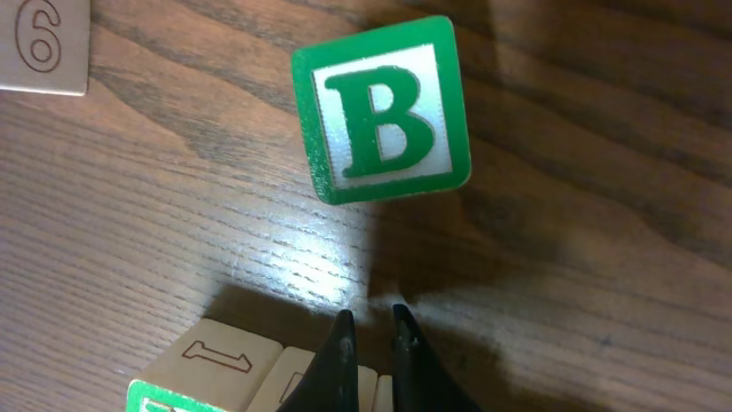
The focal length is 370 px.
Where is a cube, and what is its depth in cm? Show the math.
Pixel: (378, 78)
Edges: (369, 31), (395, 195)
Apparent size = sqrt((395 - 369)^2 + (195 - 31)^2) = 166 px
Actual size: about 3.0 cm
Distance from the camera = focal length * actual size / apparent size = 370 * 3.0 / 166 = 6.7 cm
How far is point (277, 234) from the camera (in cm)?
10.9
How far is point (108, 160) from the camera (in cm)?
11.3
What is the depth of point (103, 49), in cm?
10.6
